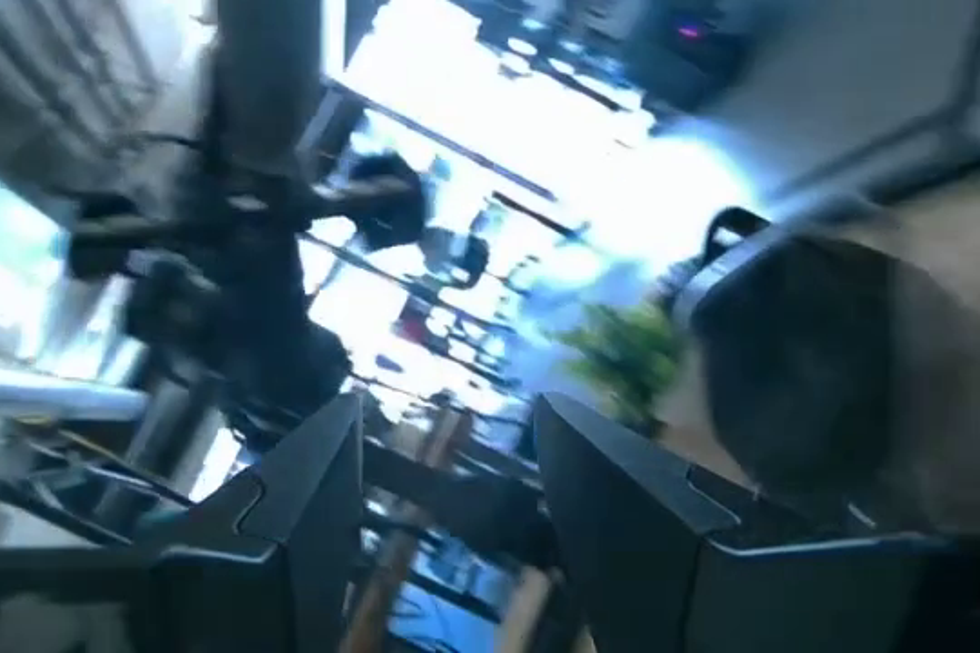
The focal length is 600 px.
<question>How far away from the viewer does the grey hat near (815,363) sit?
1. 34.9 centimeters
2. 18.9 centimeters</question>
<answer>1</answer>
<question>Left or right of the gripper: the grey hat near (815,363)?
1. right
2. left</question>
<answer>1</answer>
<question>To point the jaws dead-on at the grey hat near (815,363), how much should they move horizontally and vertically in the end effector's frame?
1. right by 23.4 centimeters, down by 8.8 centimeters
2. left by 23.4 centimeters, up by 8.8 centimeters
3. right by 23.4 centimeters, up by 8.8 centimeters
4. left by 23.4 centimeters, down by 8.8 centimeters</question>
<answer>1</answer>
